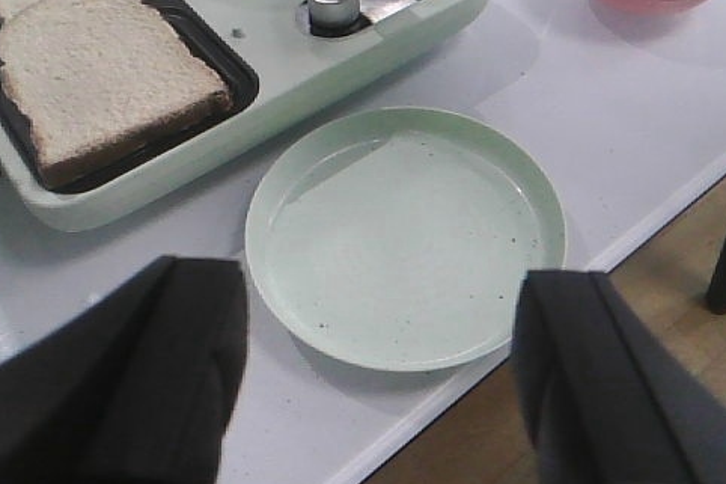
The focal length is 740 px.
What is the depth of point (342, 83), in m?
0.481
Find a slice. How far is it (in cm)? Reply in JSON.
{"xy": [103, 79], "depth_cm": 43.5}
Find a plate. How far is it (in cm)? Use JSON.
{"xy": [396, 229], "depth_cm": 44.6}
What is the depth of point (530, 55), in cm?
55.7
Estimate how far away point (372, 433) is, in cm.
37.1
